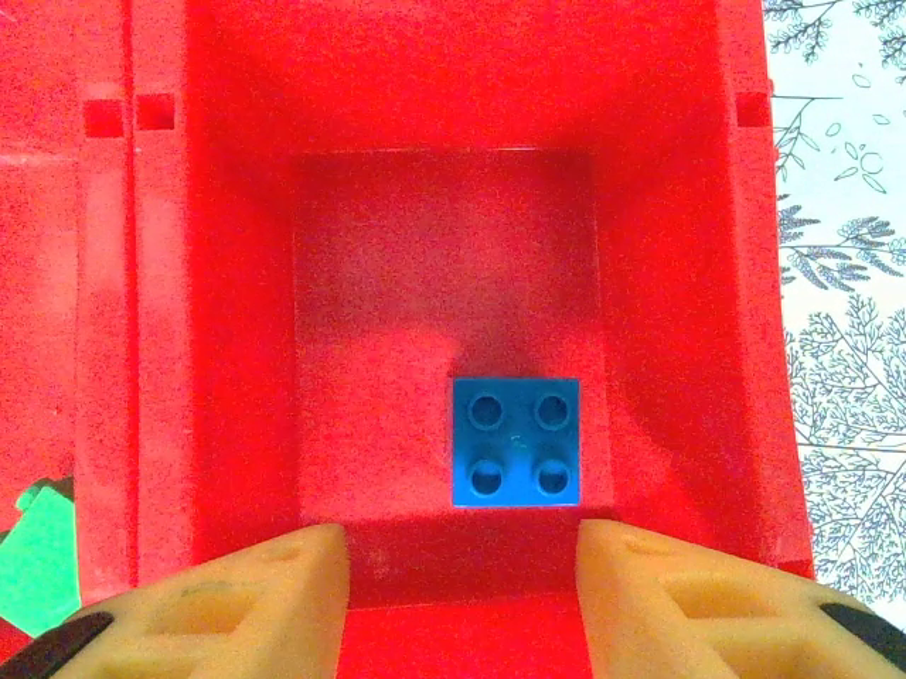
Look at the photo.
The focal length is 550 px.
The approach depth from the fingertips to the green lego is about 28 millimeters.
For the fingers to line up with the green lego, the hand should shift 103 millimeters left.
Pointing the TCP at the green lego means moving it in the image down.
Centering the tool tip on the blue brick calls for a sideways translation of 13 millimeters right.
To be level with the blue brick, the gripper must still advance 45 millimeters.
